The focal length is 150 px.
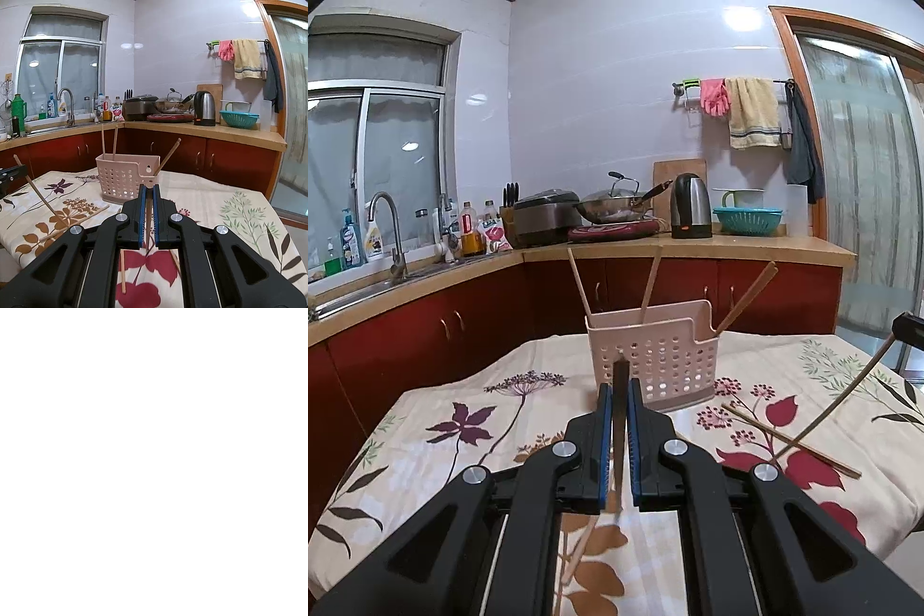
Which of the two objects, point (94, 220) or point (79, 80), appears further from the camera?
point (79, 80)

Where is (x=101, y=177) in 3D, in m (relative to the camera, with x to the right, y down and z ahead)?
(-0.160, 0.073, 0.426)

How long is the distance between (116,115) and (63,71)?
0.929 meters

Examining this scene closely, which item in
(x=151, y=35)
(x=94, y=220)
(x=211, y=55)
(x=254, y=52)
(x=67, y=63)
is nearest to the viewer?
(x=94, y=220)

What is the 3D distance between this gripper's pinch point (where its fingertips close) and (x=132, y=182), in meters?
0.286

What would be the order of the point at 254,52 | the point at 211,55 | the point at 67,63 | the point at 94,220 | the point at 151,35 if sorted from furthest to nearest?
the point at 151,35 > the point at 67,63 > the point at 211,55 > the point at 254,52 > the point at 94,220

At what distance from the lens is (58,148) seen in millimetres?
820

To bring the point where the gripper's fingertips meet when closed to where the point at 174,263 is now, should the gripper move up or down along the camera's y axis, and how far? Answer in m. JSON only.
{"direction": "down", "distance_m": 0.185}

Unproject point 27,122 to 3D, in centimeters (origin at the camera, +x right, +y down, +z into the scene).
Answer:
(-121.2, -30.2, 98.0)

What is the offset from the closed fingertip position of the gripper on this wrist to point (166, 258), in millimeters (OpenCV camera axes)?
(30, 181, 115)

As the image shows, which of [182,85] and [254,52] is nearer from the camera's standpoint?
[254,52]

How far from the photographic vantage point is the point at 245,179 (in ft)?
2.010

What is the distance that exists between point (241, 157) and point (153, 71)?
4.736ft

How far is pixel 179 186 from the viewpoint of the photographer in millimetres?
570

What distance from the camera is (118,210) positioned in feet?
1.304

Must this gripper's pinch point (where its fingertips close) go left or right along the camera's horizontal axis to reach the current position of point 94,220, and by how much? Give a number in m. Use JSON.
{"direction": "left", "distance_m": 0.161}

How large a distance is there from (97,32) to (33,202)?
84.83 inches

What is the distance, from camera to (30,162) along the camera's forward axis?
0.686 m

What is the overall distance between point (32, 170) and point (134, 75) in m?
1.679

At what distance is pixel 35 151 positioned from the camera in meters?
0.703

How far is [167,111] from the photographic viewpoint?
1.105 metres

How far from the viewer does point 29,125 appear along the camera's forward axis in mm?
972

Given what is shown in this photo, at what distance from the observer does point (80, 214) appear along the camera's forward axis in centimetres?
36.7

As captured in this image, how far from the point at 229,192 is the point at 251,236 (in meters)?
0.230

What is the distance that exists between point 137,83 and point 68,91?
95.1cm

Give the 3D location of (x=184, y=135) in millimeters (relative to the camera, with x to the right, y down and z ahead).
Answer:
(169, -104, 807)

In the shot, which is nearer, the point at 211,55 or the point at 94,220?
the point at 94,220
